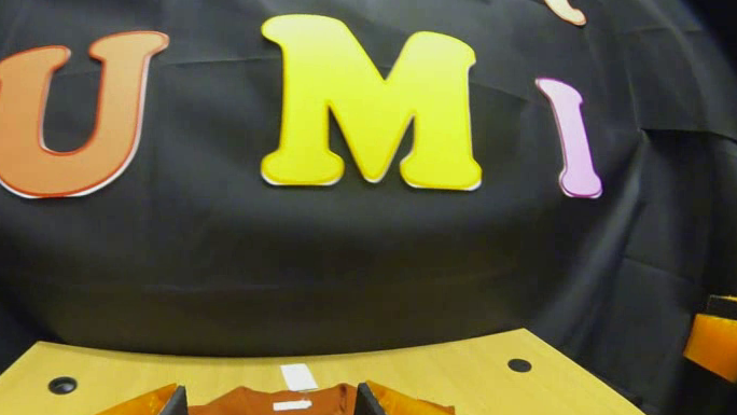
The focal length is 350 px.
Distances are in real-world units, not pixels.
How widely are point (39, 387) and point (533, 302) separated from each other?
958 millimetres

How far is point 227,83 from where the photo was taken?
1.354 ft

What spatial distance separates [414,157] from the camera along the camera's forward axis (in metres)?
0.498

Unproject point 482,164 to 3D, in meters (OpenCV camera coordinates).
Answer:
(0.188, -0.082, 0.540)

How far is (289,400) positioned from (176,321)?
0.723 ft

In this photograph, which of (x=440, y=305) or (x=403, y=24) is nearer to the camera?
(x=403, y=24)

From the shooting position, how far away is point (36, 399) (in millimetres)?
244

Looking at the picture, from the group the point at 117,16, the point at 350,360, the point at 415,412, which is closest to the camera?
the point at 415,412

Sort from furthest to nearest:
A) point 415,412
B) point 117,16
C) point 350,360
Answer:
point 350,360, point 117,16, point 415,412

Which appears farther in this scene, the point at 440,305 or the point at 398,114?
the point at 440,305

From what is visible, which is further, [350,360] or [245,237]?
[350,360]

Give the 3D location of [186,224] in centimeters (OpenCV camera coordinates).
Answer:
(-23.6, 2.2, 40.6)

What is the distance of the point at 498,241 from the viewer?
0.574m

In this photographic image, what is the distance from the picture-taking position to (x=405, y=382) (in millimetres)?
490

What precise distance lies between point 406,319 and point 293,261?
24.0cm

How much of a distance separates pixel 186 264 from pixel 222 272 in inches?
2.04

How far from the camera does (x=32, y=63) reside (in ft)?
0.991

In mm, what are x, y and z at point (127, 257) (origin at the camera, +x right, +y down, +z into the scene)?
(-327, 71, 383)

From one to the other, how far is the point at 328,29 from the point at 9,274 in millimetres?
675

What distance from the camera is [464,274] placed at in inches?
22.25

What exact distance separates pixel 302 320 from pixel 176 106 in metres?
0.405

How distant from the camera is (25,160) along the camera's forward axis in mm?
311

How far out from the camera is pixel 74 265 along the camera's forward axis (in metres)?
0.356
